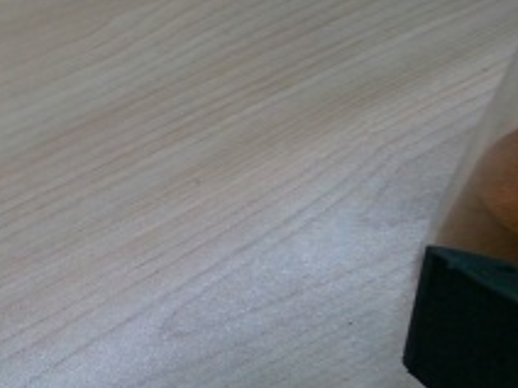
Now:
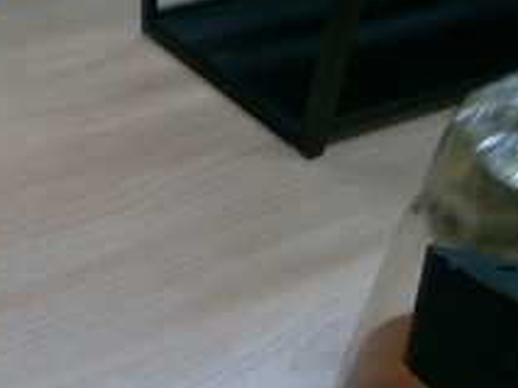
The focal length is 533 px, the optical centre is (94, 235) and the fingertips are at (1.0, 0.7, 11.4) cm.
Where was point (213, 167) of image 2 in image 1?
out of view
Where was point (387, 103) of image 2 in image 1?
out of view
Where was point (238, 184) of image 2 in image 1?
[261, 8]
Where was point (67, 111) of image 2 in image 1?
out of view
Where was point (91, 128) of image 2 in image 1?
out of view
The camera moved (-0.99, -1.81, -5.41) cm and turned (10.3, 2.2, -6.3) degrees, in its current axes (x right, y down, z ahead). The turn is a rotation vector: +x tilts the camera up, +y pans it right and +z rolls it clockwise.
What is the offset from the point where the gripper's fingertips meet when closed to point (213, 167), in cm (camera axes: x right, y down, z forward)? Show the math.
In image 1: out of view, so can't triangulate
Depth: about 28.9 cm
Right of the camera = (x - centre x) * depth / focal length = (213 - 94) * 28.9 / 533 = 6.5 cm
Down from the camera = (y - centre y) * depth / focal length = (167 - 235) * 28.9 / 533 = -3.7 cm
From the fingertips = (right, down, depth) - fingertips = (6.5, -3.7, 28.9) - (1.0, 0.7, 11.4) = (5.5, -4.4, 17.5) cm
Would the fingertips close on that exact spot? no
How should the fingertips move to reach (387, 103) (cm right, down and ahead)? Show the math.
In image 1: out of view, so can't triangulate
Depth: about 31.0 cm
Right of the camera: about 17.2 cm
Down from the camera: about -7.8 cm
From the fingertips = (right, down, depth) - fingertips = (17.2, -7.8, 31.0) - (1.0, 0.7, 11.4) = (16.2, -8.5, 19.6) cm
Would the fingertips close on that exact spot? no
